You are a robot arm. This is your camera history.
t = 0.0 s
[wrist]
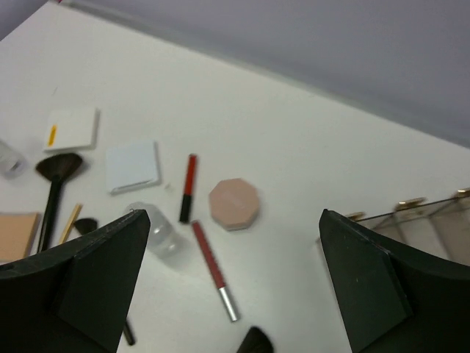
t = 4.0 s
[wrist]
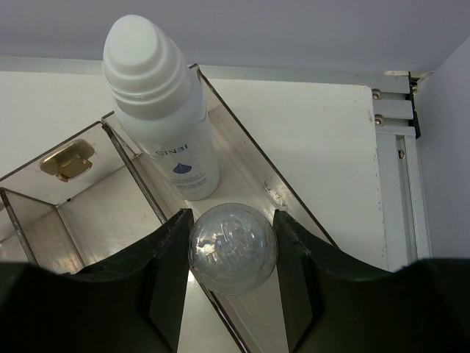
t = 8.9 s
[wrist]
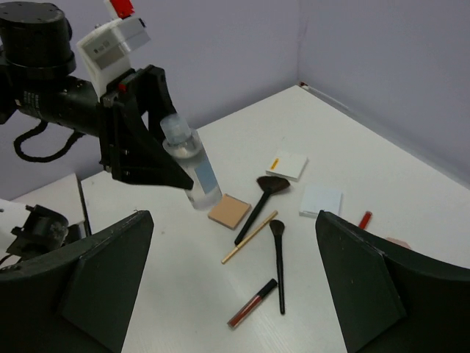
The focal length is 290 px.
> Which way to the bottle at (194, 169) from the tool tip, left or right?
left
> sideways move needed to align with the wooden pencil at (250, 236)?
right by 32 millimeters
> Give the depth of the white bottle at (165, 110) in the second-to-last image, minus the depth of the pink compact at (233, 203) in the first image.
-254 millimeters
